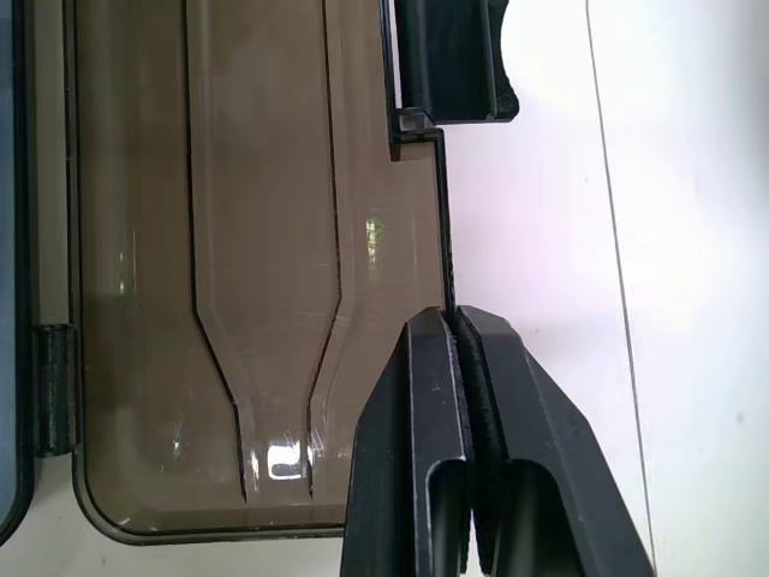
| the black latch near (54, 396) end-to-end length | 3.4 centimetres |
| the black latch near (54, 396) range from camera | 12.2 centimetres |
